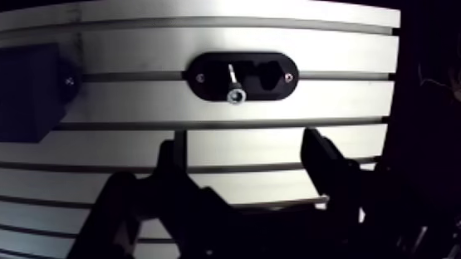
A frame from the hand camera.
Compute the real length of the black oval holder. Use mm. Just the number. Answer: 109
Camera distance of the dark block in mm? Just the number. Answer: 232
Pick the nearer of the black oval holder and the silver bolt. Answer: silver bolt
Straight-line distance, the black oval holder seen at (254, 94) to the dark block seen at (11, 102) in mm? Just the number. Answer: 214
